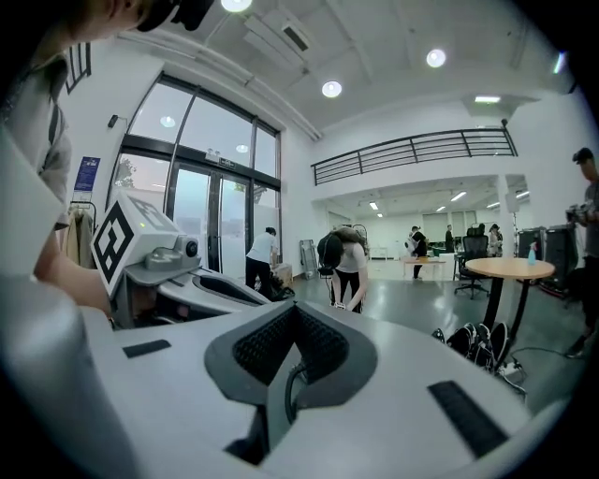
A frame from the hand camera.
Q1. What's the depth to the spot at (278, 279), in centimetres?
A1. 257.3

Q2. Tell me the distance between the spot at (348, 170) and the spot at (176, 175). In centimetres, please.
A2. 426.3

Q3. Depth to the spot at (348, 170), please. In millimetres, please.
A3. 3905

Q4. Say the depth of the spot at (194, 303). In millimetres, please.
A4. 89

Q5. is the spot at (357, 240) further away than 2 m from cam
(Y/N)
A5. N

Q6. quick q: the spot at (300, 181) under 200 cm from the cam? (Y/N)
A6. N

